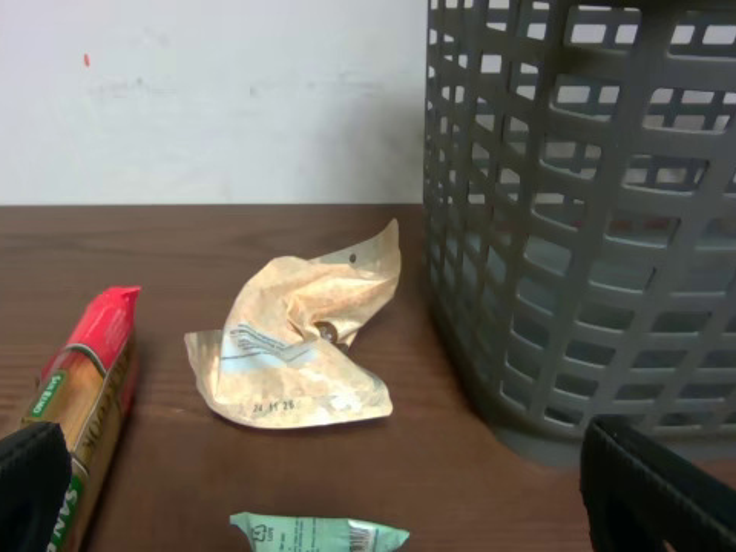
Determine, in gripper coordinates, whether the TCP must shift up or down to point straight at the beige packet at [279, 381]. down
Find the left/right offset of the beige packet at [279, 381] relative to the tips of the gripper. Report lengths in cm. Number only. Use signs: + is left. 1.3
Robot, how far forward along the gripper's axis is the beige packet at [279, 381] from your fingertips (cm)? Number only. 17.2
